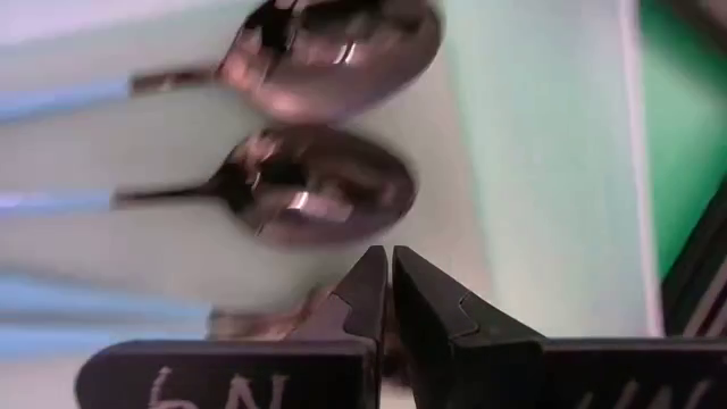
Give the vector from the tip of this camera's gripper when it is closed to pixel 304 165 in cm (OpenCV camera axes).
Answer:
(-2.7, -3.0, 0.3)

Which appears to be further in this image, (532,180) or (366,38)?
(532,180)

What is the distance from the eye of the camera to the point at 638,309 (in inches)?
7.10

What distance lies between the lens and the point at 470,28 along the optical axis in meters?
0.141

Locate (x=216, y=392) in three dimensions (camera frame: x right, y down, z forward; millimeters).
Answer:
(-13, 18, 34)

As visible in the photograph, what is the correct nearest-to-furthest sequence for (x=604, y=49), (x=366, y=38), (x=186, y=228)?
(x=366, y=38)
(x=186, y=228)
(x=604, y=49)

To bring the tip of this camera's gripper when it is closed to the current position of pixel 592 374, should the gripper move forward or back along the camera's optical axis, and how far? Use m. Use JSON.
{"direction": "back", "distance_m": 0.074}

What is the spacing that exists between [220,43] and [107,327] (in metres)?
0.110

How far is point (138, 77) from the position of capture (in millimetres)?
124

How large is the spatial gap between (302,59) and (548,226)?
124 millimetres

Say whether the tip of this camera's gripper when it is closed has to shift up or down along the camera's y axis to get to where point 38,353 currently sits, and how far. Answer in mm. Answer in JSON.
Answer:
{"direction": "down", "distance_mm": 35}

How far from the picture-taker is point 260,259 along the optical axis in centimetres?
14.3

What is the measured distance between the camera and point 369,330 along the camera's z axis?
0.061 m

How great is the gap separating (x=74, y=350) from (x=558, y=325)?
19.8 cm

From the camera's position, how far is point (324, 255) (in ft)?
0.463

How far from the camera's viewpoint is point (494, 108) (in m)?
0.147

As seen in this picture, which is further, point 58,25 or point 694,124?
point 694,124

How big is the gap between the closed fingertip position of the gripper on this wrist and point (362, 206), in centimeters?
2.1

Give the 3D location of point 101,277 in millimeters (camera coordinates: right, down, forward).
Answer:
(-93, 27, 132)

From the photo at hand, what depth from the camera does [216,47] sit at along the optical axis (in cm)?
12.6

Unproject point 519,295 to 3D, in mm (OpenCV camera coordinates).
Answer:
(71, 42, 165)

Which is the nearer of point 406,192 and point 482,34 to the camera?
point 406,192

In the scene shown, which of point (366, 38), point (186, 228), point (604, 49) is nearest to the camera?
point (366, 38)

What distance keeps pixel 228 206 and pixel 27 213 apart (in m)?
0.072

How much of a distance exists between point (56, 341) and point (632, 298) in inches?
9.65

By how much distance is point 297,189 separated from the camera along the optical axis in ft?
0.363

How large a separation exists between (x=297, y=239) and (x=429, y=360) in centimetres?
5.8
